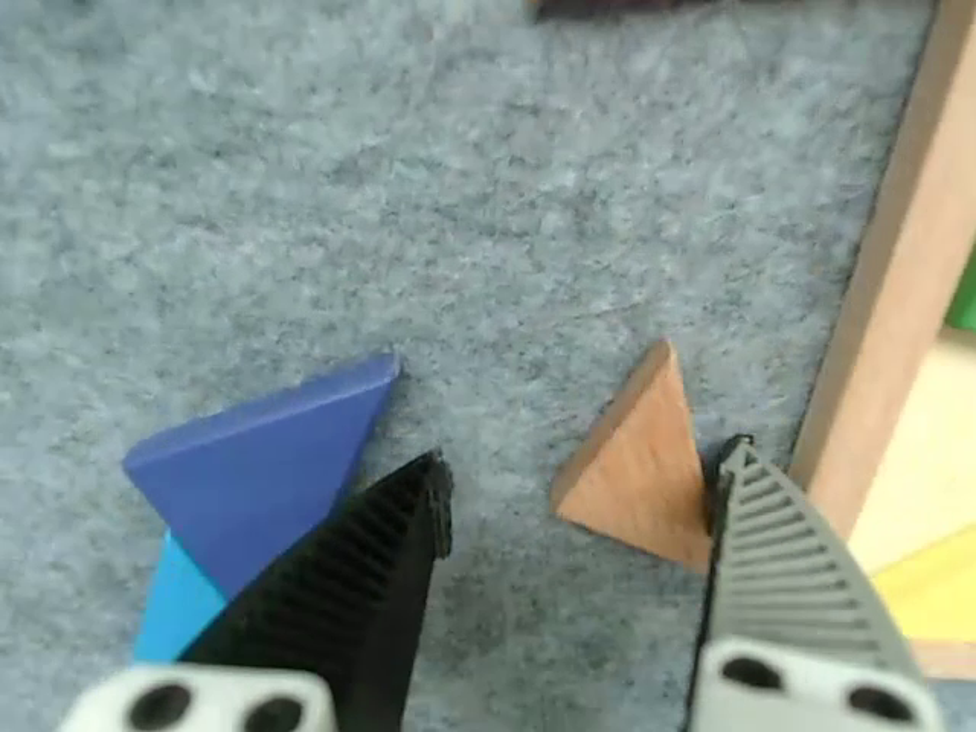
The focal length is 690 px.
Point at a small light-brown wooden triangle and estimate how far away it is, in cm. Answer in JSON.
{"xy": [632, 484], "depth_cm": 11.3}
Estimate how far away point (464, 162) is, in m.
0.10
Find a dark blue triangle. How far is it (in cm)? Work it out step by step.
Pixel: (241, 479)
Edge pixels: (173, 531), (387, 354)
Apparent size = √((387 - 173)² + (531 - 354)²) = 278 px
True size ≈ 4.8 cm
Distance = focal length · true size / apparent size = 690 · 4.8 / 278 = 11.9 cm
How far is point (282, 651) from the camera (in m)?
0.08
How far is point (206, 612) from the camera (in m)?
0.13
